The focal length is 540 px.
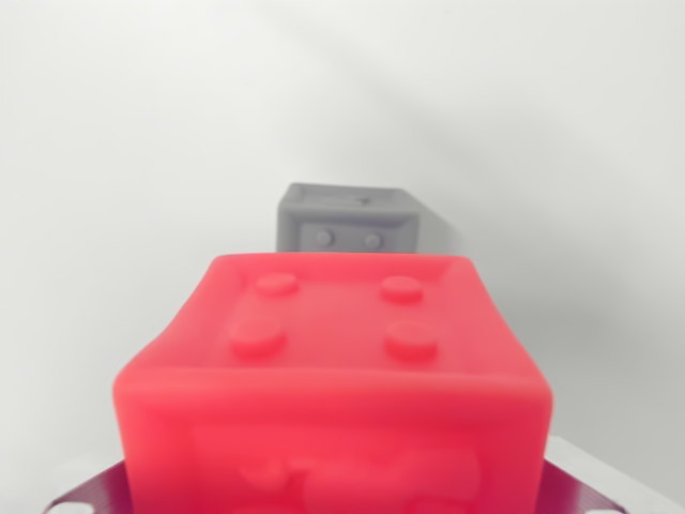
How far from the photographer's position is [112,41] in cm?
23.7

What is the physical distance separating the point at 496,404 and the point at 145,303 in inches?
9.19

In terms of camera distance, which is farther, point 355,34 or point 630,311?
point 630,311

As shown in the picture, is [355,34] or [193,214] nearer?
[355,34]

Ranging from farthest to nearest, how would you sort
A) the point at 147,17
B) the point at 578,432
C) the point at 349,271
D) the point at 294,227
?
the point at 578,432 > the point at 147,17 > the point at 294,227 > the point at 349,271

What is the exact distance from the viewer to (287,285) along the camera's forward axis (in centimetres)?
9.9

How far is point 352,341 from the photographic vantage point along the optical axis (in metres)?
0.082

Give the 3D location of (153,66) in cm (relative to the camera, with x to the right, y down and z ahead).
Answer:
(-8.7, -8.4, 24.0)

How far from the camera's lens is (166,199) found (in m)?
0.257

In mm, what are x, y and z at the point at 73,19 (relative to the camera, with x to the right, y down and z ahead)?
(-119, -103, 234)

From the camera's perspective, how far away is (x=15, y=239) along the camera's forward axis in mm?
262

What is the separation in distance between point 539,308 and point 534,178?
66 millimetres

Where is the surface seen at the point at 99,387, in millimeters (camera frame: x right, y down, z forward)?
(-131, 67, 285)

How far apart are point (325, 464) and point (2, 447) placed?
29.5cm

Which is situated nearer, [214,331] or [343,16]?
[214,331]

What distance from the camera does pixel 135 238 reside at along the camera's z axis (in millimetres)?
262

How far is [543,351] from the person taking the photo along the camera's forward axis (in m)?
0.280

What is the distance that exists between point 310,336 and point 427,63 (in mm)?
189

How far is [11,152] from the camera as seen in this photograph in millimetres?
250

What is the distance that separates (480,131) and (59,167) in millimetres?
194

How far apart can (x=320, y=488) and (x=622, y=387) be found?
257 millimetres

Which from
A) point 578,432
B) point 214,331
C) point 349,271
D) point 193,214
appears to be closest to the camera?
point 214,331

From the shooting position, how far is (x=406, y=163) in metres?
0.252
